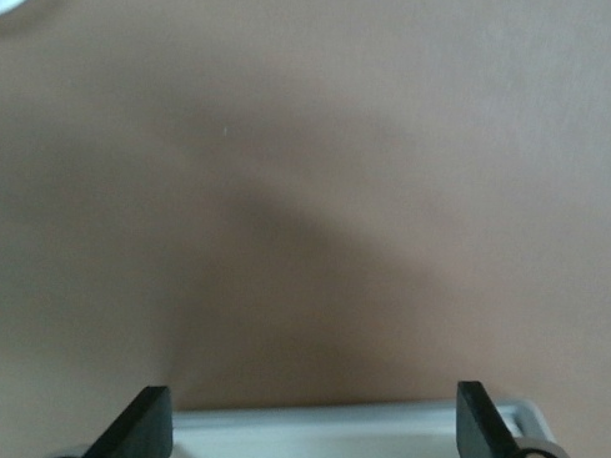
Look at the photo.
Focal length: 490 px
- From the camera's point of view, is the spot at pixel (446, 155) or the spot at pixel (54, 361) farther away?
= spot at pixel (54, 361)
